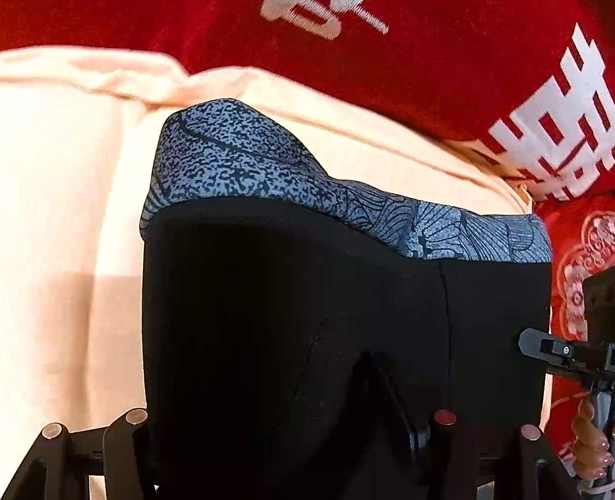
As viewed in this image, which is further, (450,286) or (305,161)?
(450,286)

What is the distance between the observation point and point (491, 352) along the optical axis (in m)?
0.139

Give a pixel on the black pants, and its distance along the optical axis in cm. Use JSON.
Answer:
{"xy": [289, 315], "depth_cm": 8.5}

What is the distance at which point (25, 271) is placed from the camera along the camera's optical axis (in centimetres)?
13.9

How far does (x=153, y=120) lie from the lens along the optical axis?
21.9cm

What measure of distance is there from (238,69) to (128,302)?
0.672ft

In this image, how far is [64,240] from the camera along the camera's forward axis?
6.40 inches

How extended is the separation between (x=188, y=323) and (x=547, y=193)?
612mm

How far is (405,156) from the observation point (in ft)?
1.024

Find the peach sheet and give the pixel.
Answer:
(5, 236)

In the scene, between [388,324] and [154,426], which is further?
[388,324]

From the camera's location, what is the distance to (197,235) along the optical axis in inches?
3.08

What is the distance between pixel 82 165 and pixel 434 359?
0.843 feet

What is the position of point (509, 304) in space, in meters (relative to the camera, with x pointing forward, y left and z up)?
(0.151, -0.119, -0.029)

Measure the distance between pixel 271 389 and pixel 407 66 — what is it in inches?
10.71

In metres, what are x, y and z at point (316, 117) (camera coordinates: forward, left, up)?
(0.267, -0.010, 0.122)

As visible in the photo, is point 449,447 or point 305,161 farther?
point 305,161

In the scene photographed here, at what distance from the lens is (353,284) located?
10.1 cm

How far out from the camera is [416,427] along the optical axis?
68mm
